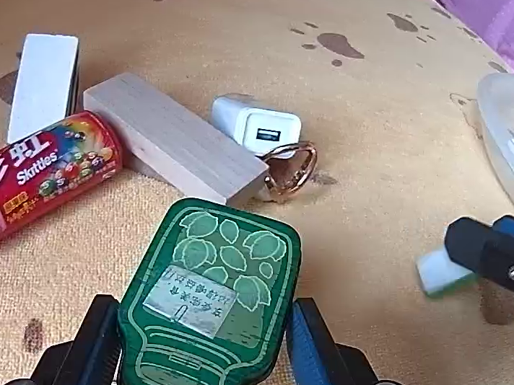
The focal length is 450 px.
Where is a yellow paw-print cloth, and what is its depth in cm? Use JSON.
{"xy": [272, 27], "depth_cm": 34.1}
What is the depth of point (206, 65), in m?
0.28
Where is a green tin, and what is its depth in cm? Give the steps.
Position in the image: (208, 308)
Edges: (125, 294), (281, 337)
Apparent span = sqrt((281 - 125)^2 + (337 - 294)^2) = 162 px
Real span: about 4.1 cm
Distance from the camera = focal length * real span / apparent span = 450 * 4.1 / 162 = 11.4 cm
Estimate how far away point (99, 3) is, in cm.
33.2
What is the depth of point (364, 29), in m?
0.38
